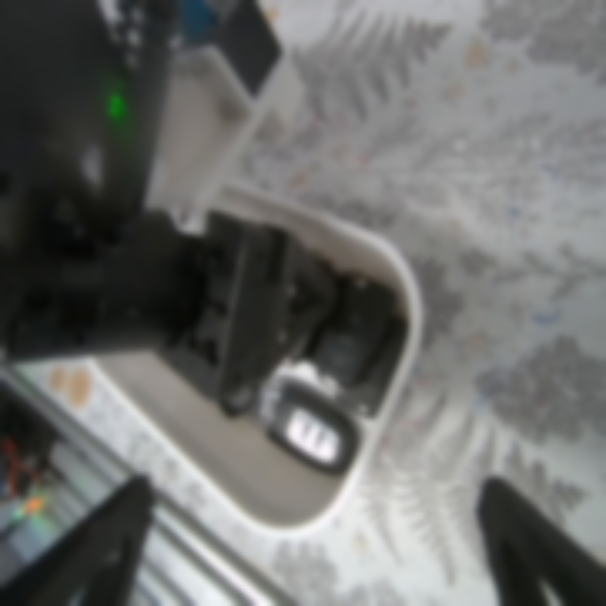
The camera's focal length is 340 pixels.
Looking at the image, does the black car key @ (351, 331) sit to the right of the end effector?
Yes.
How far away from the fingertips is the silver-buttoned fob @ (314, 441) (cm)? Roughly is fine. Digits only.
14
